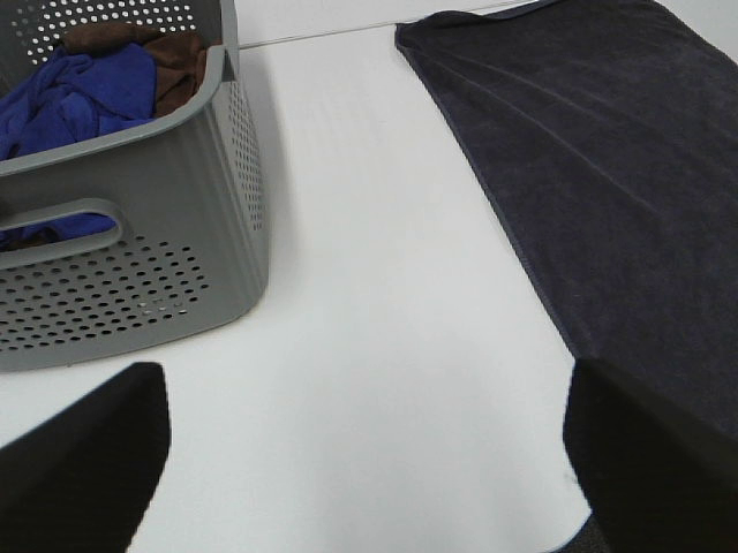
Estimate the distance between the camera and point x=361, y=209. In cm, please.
50.7
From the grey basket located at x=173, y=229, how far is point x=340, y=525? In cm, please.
20.1
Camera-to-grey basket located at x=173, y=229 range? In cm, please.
33.4
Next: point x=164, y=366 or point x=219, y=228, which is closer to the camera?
point x=219, y=228
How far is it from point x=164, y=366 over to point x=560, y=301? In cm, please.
29.6
